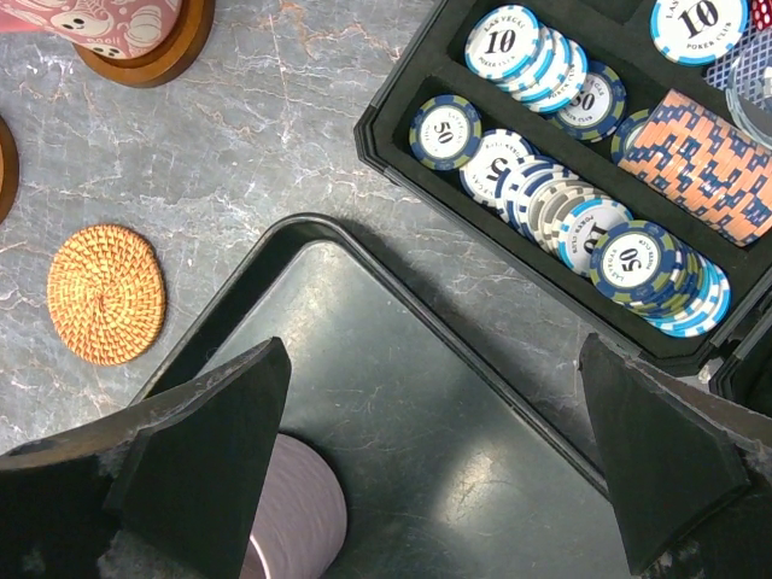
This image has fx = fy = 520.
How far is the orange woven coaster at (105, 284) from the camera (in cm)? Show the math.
True size ≈ 9.8 cm
Edges: (106, 226), (106, 364)
Size in the image = 364 − 226 = 138 px
Depth = focal length × true size ÷ size in the image = 520 × 9.8 ÷ 138 = 36.9 cm
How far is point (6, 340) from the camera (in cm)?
39.4
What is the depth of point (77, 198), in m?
0.373
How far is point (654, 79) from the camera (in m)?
0.238
